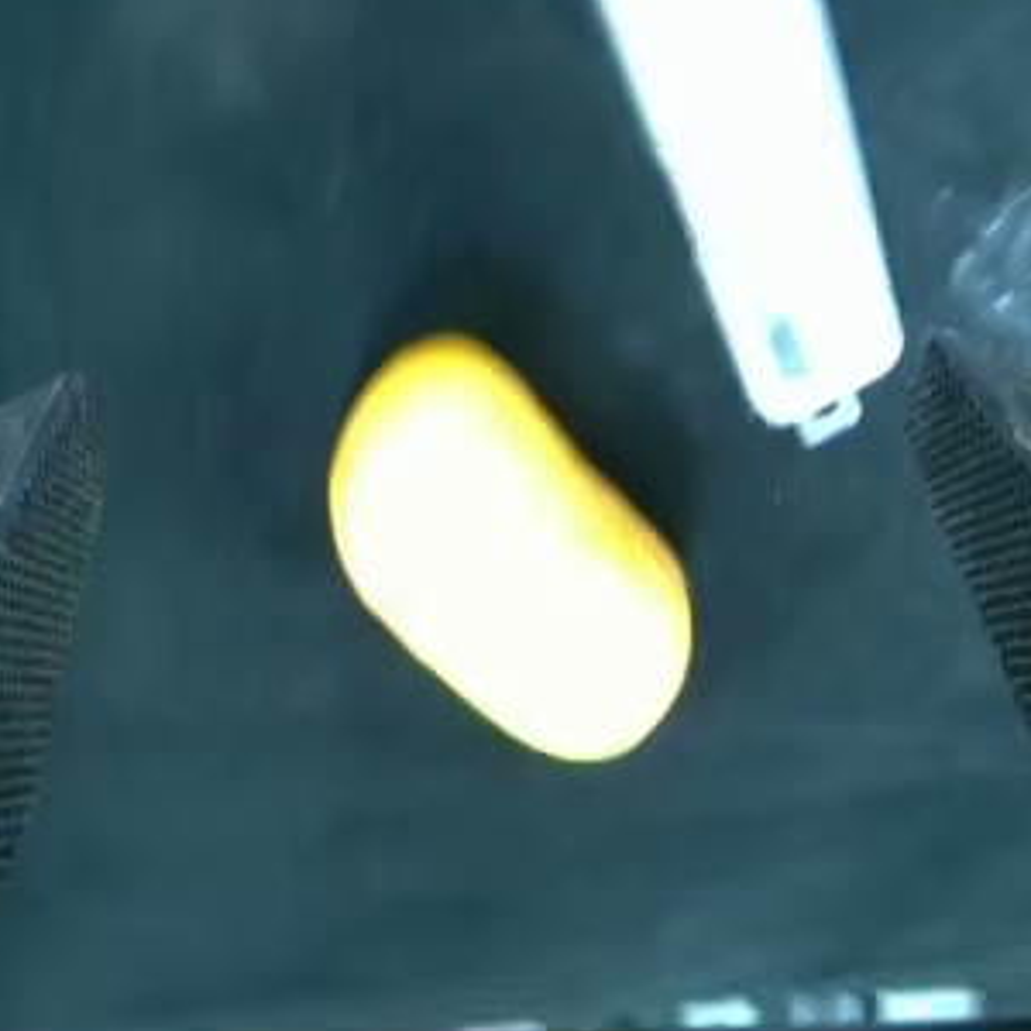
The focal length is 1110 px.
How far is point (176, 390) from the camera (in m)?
0.24
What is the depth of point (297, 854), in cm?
32.9
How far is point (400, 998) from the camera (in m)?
0.38
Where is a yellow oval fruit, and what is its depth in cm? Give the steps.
Location: (510, 561)
Edges: (407, 644), (597, 476)
Size in pixels = √((597 − 407)² + (644 − 476)²) = 254 px
Physical size ≈ 5.6 cm
Distance from the camera = focal length × physical size ÷ size in pixels = 1110 × 5.6 ÷ 254 = 24.5 cm
